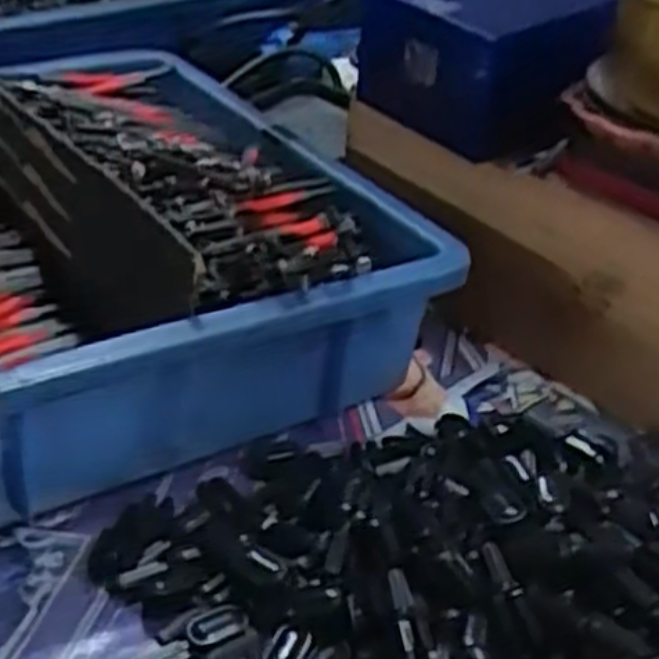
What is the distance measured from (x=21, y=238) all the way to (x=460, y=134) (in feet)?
0.72

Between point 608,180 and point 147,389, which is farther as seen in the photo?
point 608,180

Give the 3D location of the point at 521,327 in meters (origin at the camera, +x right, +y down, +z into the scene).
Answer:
(0.104, 0.000, 0.574)

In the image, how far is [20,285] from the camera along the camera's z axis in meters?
0.48

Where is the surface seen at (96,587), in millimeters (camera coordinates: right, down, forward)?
(-88, 98, 388)

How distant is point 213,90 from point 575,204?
0.27m

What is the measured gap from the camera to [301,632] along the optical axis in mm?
362

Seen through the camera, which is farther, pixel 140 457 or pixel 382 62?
pixel 382 62

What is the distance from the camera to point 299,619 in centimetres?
36.5

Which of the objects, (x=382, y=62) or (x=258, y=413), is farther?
(x=382, y=62)

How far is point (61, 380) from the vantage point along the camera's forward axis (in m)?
0.37

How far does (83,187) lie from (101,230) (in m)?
0.02

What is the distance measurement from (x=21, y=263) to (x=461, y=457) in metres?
0.22

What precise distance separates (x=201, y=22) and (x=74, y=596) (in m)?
0.48

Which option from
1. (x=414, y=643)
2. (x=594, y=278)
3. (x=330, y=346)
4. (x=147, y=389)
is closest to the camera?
(x=414, y=643)

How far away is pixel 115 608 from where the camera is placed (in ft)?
1.25

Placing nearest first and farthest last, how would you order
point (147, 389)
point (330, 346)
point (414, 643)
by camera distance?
1. point (414, 643)
2. point (147, 389)
3. point (330, 346)

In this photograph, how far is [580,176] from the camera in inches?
19.05

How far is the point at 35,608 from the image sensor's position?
0.38m

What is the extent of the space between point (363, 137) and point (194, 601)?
0.963 feet

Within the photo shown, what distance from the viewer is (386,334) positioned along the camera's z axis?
470 mm

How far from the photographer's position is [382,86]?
548mm

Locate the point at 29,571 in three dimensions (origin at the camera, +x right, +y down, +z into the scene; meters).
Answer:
(-0.115, 0.092, 0.393)
